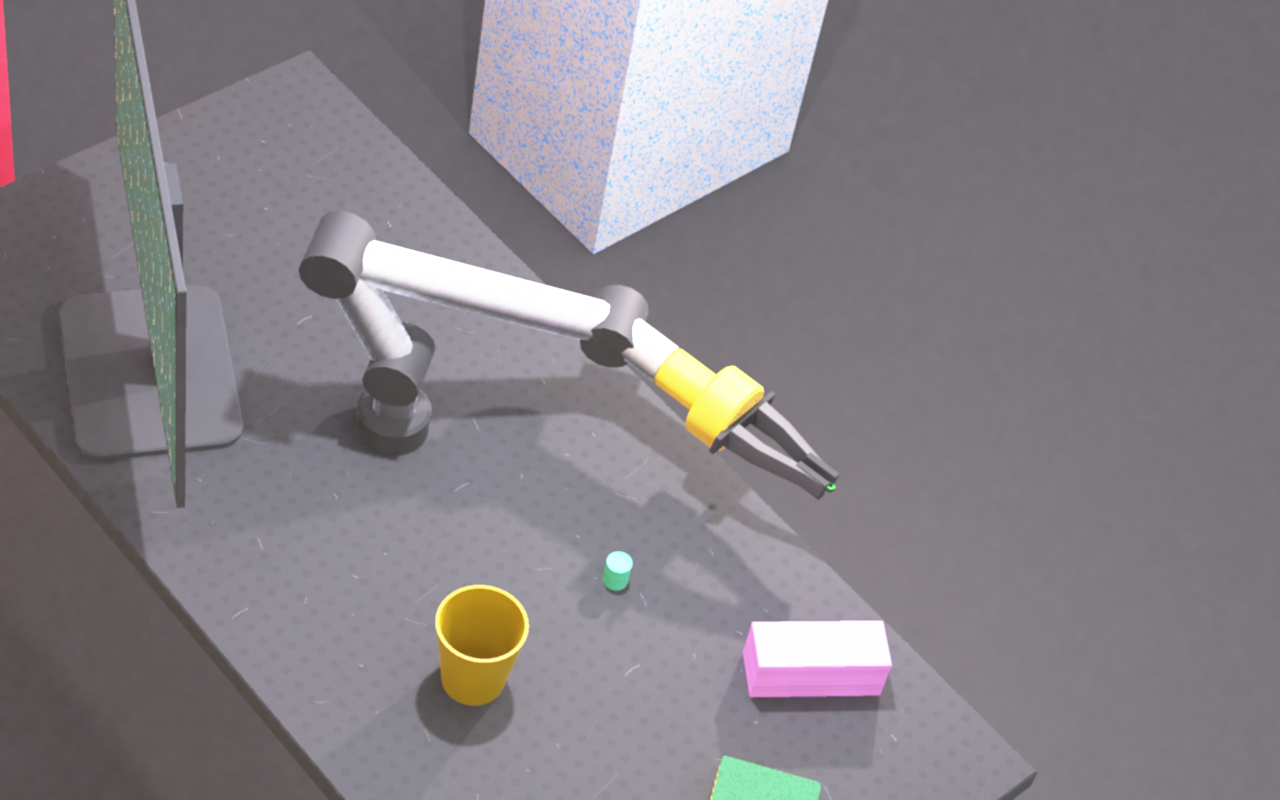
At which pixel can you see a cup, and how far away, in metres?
(479, 642), 2.465 metres

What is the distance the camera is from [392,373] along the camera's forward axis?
2.532 meters

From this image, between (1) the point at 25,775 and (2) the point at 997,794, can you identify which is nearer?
(2) the point at 997,794

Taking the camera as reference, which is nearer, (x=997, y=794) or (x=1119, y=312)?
(x=997, y=794)

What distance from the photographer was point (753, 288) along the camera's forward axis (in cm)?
370.9

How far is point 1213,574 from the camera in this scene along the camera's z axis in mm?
3487

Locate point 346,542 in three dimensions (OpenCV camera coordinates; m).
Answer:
(-0.295, 0.143, 2.543)

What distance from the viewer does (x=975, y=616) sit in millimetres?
3383

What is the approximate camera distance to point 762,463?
100.53 inches

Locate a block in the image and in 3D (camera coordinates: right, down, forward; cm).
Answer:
(816, 659), at (17.2, 25.3, 246.5)

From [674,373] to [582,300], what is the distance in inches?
4.73

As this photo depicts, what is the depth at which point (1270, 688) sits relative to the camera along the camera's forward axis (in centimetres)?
337.6

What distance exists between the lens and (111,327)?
2665mm

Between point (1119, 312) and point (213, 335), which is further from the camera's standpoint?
point (1119, 312)

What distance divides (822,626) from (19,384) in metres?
0.863

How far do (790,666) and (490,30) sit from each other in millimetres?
1475

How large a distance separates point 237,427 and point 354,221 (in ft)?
0.927

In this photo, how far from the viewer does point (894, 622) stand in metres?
3.358

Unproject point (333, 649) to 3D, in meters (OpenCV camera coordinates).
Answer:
(-0.298, 0.243, 2.460)
